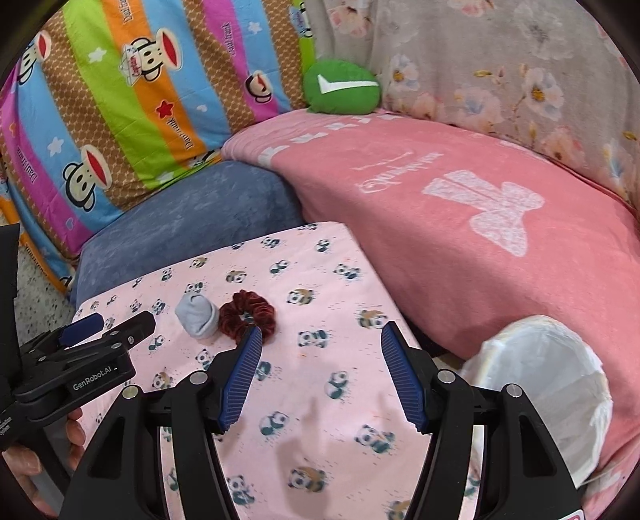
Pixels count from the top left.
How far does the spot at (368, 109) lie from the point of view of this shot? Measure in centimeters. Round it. 93 centimeters.
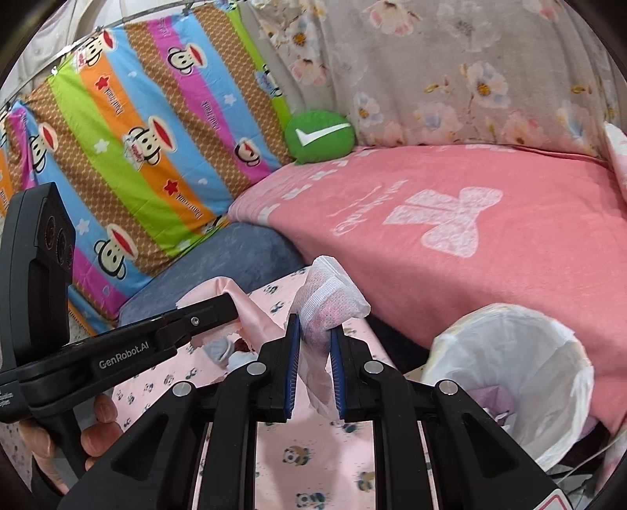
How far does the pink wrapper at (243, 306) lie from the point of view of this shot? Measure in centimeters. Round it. 16 centimeters.
